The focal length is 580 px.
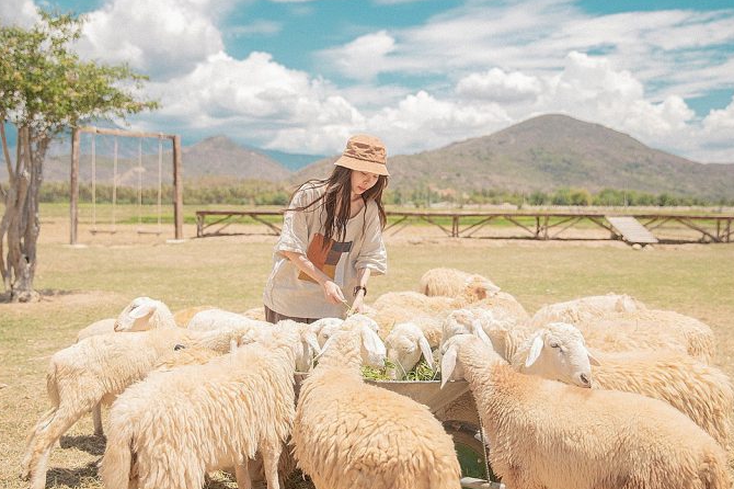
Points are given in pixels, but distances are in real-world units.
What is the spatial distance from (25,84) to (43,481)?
10391mm

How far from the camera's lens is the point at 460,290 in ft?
30.4

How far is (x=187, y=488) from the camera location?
359cm

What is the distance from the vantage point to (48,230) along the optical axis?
32.8m

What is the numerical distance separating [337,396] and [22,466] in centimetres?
305

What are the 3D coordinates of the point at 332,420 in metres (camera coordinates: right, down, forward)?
(-0.20, 1.02, 3.39)

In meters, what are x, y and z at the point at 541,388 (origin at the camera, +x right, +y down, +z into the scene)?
(1.14, 0.94, 3.85)

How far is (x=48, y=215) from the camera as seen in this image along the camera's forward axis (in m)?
46.2

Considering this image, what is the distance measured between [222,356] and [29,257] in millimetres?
11245

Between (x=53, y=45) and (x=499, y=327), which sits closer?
(x=499, y=327)

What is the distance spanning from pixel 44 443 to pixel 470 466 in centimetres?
340

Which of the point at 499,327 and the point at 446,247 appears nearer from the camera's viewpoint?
the point at 499,327

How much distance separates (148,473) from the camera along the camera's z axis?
3.46 metres

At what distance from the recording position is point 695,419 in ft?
14.0

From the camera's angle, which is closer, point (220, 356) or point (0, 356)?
point (220, 356)

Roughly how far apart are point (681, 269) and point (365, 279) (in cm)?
2022

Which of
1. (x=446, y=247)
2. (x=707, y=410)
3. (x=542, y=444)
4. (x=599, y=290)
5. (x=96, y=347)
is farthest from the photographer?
(x=446, y=247)

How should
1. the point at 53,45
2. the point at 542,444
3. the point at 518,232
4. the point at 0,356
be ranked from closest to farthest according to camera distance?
the point at 542,444 < the point at 0,356 < the point at 53,45 < the point at 518,232

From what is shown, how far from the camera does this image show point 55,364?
4938 mm

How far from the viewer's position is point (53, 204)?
224 feet

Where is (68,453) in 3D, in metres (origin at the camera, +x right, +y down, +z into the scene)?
(-2.84, 1.98, 5.51)

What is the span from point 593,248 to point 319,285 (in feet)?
90.6

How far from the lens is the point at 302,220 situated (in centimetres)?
488
